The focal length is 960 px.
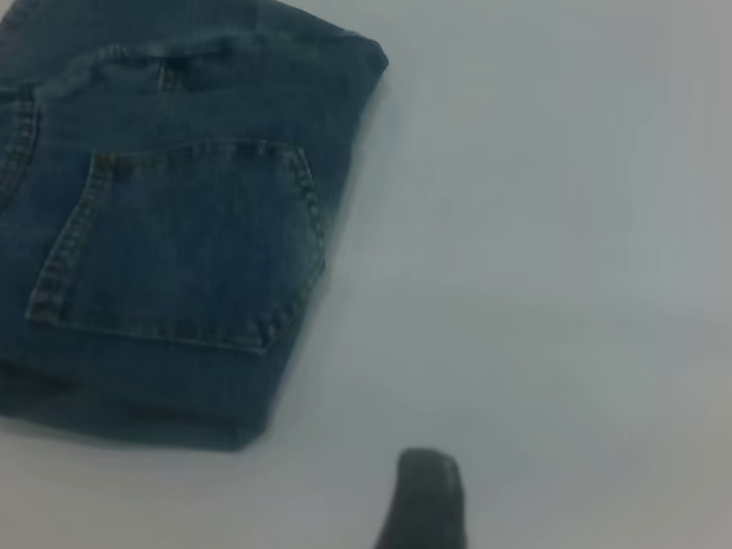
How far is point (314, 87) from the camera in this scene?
54.8 cm

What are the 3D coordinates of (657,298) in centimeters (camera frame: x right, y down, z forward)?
(14.6, 1.2, 48.7)

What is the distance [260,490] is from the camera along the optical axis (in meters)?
0.426

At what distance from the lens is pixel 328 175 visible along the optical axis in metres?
0.507

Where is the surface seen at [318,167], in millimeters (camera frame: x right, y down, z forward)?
(-25, -57, 506)

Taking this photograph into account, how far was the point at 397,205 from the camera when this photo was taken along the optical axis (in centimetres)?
51.8

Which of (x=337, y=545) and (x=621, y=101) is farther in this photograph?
(x=621, y=101)

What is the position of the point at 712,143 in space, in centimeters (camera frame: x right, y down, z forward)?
(19.6, -7.4, 54.9)

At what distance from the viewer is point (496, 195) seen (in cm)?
52.4

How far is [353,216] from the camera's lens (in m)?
0.513

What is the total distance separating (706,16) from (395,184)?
24.5 centimetres

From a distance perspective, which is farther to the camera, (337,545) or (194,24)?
(194,24)

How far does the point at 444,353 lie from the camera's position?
46.7 cm

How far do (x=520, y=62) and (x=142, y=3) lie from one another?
23.7cm

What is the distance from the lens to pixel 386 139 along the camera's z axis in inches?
21.45

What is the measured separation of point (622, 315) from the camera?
18.94 inches

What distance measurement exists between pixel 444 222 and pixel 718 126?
17.7cm

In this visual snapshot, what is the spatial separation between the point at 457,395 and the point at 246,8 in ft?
0.934

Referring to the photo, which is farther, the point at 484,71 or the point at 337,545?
the point at 484,71

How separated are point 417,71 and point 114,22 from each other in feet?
0.621

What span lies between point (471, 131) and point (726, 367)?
190mm
